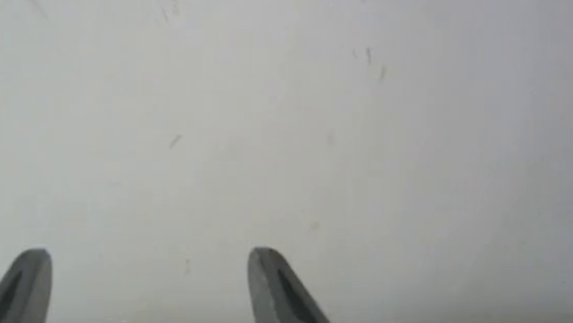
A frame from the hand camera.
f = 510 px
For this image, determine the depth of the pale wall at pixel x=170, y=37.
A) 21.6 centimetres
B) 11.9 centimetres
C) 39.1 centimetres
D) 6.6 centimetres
C
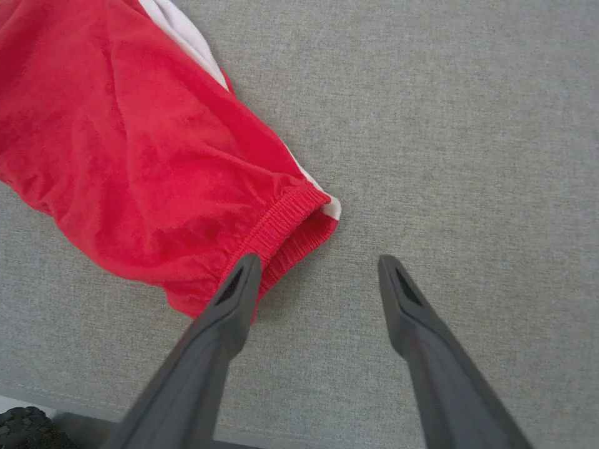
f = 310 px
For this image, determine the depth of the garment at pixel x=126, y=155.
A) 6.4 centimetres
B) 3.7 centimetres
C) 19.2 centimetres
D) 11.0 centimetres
C
